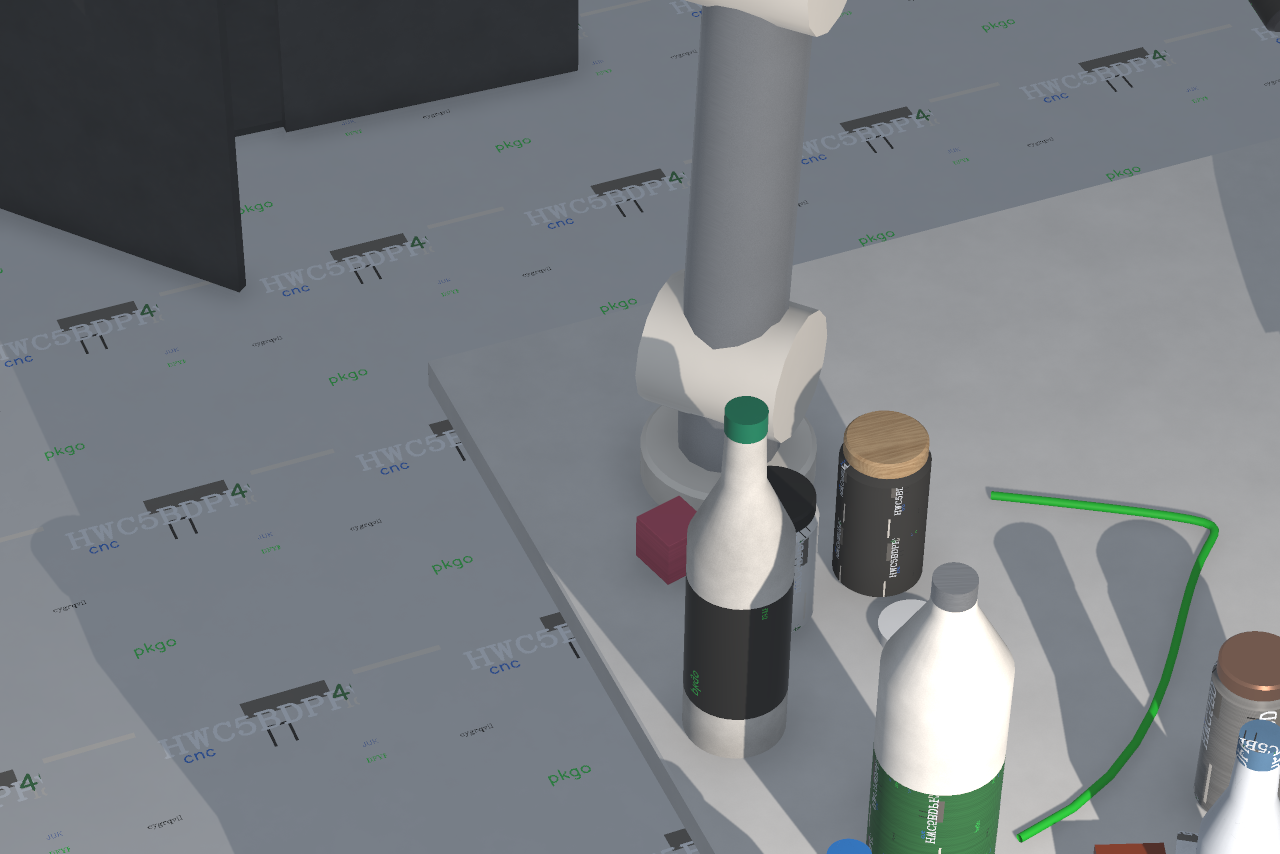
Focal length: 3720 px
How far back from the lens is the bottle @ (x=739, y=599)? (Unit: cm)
257 centimeters
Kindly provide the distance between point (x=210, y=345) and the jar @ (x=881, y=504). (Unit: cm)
145 centimeters
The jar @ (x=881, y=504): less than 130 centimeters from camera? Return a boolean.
false
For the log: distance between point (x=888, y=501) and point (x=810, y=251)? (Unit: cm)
144 centimeters
